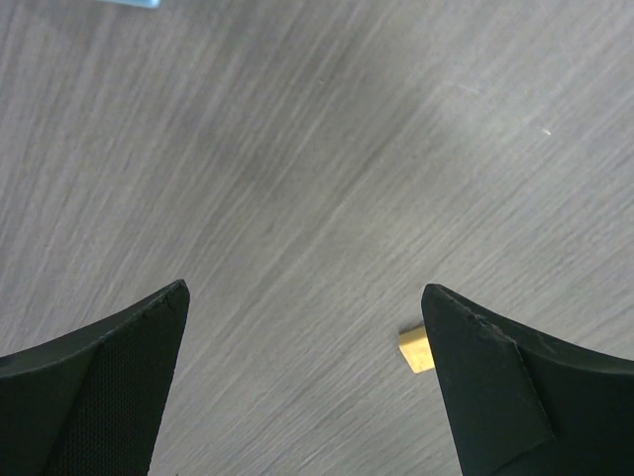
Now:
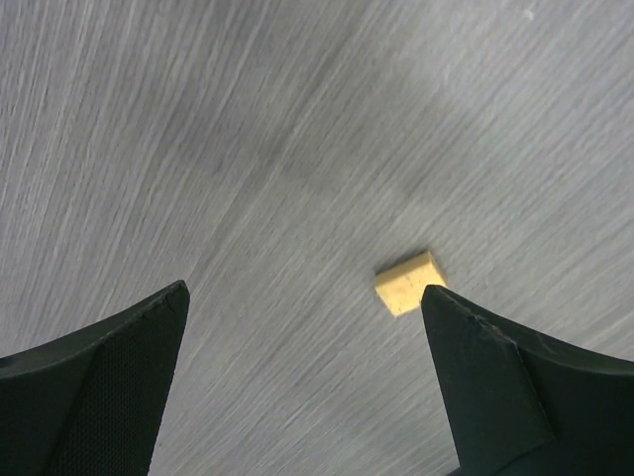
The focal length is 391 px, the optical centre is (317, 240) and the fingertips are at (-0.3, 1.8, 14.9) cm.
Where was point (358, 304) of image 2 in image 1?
[381, 358]
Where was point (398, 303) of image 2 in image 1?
[419, 362]
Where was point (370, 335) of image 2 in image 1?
[390, 387]
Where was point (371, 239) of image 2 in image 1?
[399, 302]
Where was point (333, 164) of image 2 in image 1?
[371, 235]
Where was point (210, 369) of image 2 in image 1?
[236, 406]
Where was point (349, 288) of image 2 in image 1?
[374, 343]
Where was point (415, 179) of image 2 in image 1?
[444, 252]
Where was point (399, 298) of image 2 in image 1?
[420, 358]
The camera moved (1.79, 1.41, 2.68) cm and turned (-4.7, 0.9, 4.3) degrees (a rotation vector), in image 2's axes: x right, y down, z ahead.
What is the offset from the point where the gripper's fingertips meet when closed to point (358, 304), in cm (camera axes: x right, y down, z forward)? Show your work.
Match in image 1: (381, 358)
Lens distortion: small
With the camera's turn undone = (381, 358) rotated by (4.7, -0.9, -4.3) degrees = (381, 319)
Parallax in x = 381 - 358 = 23 px
Pixels from centre = 381 - 317 = 64 px
Depth = (focal length * move right - pixels from centre * move ahead) / parallax = (391 * 1.79 - 64 * 2.68) / 23 = (699.89 - 171.52) / 23 = 528.37 / 23 = 23.0 cm
Right of the camera = (x - centre x) * depth / focal length = (358 - 317) * 23.0 / 391 = 2.4 cm
Down from the camera = (y - centre y) * depth / focal length = (304 - 240) * 23.0 / 391 = 3.8 cm
From the fingertips = (right, down, depth) - fingertips = (2.4, 3.8, 23.0) - (-0.3, 1.8, 14.9) = (2.7, 2.0, 8.1) cm
Is that point where the fingertips would close? no
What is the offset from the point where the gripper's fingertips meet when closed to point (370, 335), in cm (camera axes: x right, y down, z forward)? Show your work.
Match in image 1: (390, 387)
Lens distortion: small
With the camera's turn undone = (390, 387) rotated by (4.7, -0.9, -4.3) degrees = (391, 346)
Parallax in x = 391 - 370 = 21 px
Pixels from centre = 391 - 317 = 74 px
Depth = (focal length * move right - pixels from centre * move ahead) / parallax = (391 * 1.79 - 74 * 2.68) / 21 = (699.89 - 198.32) / 21 = 501.57 / 21 = 23.9 cm
Right of the camera = (x - centre x) * depth / focal length = (370 - 317) * 23.9 / 391 = 3.2 cm
Down from the camera = (y - centre y) * depth / focal length = (335 - 240) * 23.9 / 391 = 5.8 cm
From the fingertips = (right, down, depth) - fingertips = (3.2, 5.8, 23.9) - (-0.3, 1.8, 14.9) = (3.5, 4.0, 9.0) cm
Is that point where the fingertips would close? no
